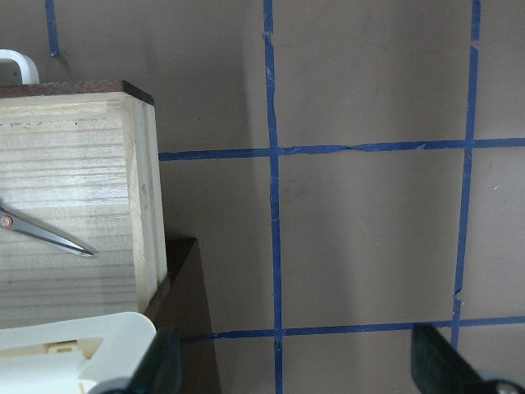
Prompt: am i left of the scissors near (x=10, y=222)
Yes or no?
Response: No

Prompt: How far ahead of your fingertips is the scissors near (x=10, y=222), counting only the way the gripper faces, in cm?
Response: The gripper's remaining advance to be level with the scissors near (x=10, y=222) is 18.5 centimeters.

